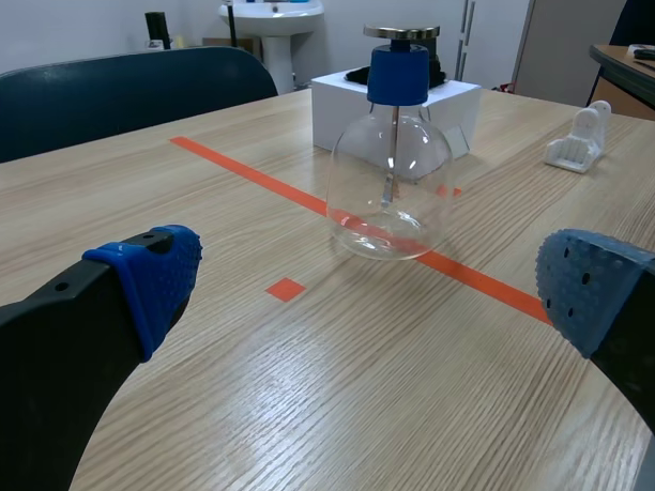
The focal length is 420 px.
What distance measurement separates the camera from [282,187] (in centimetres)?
41.4

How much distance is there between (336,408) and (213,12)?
8.552 ft

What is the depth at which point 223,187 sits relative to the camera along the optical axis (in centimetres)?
41.2

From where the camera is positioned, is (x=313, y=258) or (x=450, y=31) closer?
(x=313, y=258)

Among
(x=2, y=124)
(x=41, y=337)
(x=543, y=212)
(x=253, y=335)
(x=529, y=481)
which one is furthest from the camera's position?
(x=2, y=124)

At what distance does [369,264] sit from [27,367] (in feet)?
0.850

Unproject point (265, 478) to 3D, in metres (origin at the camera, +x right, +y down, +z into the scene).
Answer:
(-0.026, 0.100, 0.177)

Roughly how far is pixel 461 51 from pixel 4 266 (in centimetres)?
246.0

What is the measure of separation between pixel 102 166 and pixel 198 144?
0.110 metres

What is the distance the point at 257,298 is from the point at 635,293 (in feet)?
0.739

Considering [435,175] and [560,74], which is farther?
[560,74]

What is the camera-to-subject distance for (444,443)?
0.630 ft

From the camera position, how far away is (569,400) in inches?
8.35

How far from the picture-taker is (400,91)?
0.854 ft

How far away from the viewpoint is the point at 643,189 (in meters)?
0.424

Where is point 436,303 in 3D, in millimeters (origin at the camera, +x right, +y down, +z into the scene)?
(71, 38, 274)

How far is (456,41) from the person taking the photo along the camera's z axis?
2309 mm

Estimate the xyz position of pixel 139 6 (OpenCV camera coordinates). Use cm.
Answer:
(-79.6, -101.3, 177.7)

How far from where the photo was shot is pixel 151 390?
0.214m

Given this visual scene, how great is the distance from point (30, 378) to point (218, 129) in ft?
1.747

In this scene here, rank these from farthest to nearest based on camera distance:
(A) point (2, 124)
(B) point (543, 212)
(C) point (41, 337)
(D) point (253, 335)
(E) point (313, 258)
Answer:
(A) point (2, 124) → (B) point (543, 212) → (E) point (313, 258) → (D) point (253, 335) → (C) point (41, 337)

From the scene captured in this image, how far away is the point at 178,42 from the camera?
2146mm

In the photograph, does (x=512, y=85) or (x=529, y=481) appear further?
(x=512, y=85)
